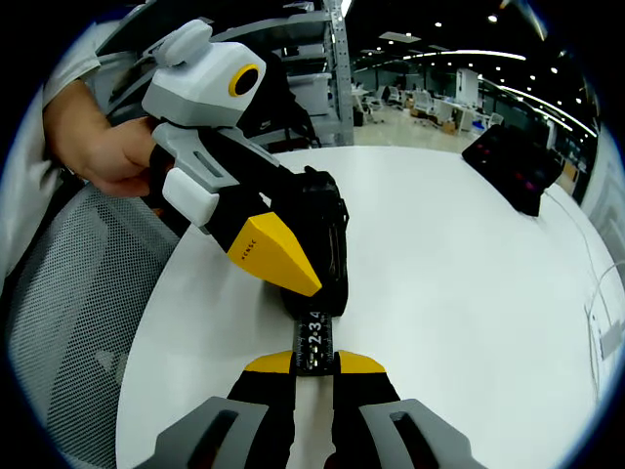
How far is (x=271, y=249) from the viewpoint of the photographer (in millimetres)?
94

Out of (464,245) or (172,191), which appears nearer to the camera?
(172,191)

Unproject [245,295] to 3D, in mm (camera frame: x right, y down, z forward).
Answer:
(-61, 40, 172)

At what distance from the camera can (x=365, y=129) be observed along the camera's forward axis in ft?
9.231

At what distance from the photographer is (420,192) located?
25.8 cm

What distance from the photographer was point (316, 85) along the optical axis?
0.803m

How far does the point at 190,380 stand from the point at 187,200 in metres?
0.135

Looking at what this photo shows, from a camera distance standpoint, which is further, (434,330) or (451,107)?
(451,107)

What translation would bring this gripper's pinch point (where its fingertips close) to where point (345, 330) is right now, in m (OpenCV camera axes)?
(0.018, -0.003, 0.016)

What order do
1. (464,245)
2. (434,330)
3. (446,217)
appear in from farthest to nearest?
1. (446,217)
2. (464,245)
3. (434,330)

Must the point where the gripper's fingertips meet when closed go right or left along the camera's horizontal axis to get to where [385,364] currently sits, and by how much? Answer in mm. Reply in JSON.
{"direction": "right", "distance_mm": 44}

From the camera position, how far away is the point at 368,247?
19.6 cm

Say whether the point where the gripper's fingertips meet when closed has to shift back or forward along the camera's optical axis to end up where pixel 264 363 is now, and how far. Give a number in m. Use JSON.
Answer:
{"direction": "back", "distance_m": 0.040}

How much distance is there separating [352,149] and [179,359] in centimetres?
44.2

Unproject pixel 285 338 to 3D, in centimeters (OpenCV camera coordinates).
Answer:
(-2.2, 6.6, 14.2)

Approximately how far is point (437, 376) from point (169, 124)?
23.9cm

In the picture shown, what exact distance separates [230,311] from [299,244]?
0.101 m

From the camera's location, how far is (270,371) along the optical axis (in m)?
0.079

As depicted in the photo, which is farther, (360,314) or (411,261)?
(411,261)

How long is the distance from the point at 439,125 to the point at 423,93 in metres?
0.910

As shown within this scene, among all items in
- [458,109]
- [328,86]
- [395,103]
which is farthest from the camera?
[395,103]

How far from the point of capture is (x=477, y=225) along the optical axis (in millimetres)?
204

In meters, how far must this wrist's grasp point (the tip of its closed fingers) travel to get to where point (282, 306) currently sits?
0.051

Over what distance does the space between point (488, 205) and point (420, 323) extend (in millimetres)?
244

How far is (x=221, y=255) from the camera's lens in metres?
0.212

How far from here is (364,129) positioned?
281.8 centimetres

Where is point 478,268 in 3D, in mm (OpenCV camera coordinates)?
(165, 19, 162)
